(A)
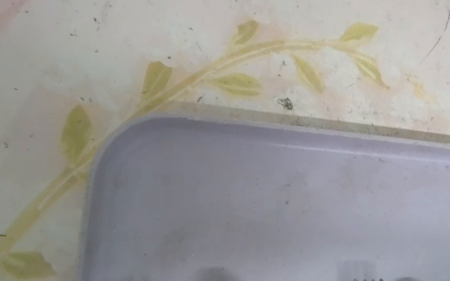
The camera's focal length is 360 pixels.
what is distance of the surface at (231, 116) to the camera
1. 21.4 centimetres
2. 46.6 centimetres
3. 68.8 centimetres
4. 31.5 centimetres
1. 21.4 centimetres
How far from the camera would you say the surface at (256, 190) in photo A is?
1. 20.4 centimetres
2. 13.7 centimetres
1. 20.4 centimetres
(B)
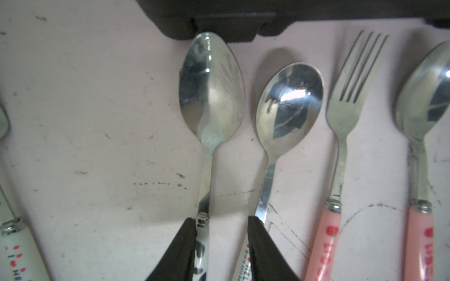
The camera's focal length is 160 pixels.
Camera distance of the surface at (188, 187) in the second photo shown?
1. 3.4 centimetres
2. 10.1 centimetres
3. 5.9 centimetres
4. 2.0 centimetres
2. 10.1 centimetres
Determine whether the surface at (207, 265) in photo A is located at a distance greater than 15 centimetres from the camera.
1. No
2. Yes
2. Yes
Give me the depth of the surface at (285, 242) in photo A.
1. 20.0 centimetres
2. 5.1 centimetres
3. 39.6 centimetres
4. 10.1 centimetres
1. 20.0 centimetres
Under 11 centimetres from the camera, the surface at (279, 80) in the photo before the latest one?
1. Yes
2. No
2. No
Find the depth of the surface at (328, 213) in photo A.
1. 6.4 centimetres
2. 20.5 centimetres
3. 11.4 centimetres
2. 20.5 centimetres
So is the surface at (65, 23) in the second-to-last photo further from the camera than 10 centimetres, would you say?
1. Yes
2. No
1. Yes
